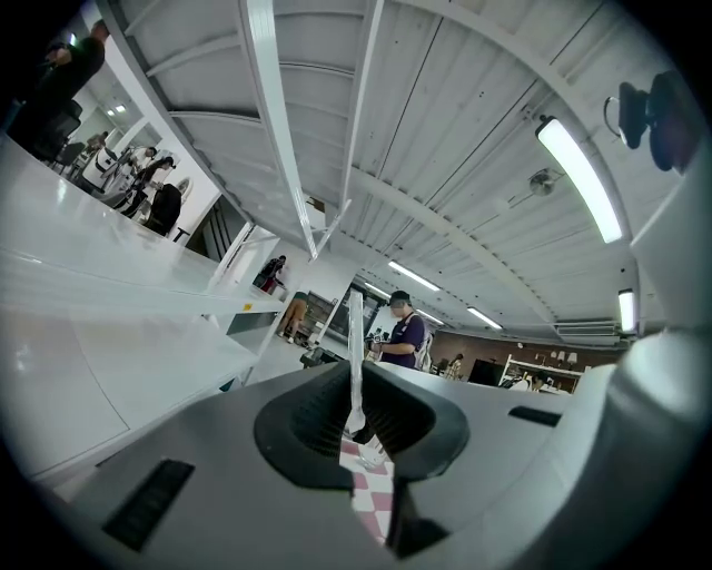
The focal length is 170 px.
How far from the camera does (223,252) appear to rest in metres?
3.65

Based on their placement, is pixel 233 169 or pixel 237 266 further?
pixel 237 266

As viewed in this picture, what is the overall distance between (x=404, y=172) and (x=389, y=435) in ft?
7.45

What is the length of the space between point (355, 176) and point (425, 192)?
0.93 metres

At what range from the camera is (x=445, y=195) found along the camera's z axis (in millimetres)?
1760

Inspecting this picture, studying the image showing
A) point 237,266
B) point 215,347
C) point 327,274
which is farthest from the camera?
point 327,274

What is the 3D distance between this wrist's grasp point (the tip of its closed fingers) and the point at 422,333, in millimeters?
1456

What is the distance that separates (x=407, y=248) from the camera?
3302mm

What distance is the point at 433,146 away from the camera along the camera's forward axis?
1302mm

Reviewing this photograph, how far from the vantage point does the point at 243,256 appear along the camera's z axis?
116.6 cm

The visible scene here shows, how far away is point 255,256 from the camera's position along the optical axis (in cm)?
121.4

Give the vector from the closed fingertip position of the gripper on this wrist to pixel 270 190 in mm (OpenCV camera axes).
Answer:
(-321, -392, 435)

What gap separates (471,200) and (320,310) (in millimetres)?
4075

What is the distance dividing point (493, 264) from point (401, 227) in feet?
5.25

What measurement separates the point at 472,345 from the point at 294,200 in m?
5.42

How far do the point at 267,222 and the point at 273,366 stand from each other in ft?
6.63

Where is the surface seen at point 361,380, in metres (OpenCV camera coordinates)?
(0.004, 0.064, 0.100)

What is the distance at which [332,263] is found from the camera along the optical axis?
4.76m

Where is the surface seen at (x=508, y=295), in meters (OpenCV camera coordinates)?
(3.083, 0.278, 2.672)

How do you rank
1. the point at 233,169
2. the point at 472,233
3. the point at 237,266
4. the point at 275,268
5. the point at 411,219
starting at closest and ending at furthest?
the point at 233,169 → the point at 237,266 → the point at 472,233 → the point at 411,219 → the point at 275,268

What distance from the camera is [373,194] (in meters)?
2.08

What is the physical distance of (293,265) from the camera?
4640 millimetres

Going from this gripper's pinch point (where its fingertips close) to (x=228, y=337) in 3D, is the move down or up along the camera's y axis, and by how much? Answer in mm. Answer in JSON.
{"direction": "down", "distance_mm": 346}

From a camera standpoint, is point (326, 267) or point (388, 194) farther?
point (326, 267)

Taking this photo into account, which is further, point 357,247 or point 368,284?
point 368,284

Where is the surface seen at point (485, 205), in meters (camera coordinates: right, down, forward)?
(1.492, -0.874, 1.541)

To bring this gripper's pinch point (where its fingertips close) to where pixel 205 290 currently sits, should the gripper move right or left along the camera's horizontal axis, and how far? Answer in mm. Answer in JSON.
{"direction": "left", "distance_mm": 415}
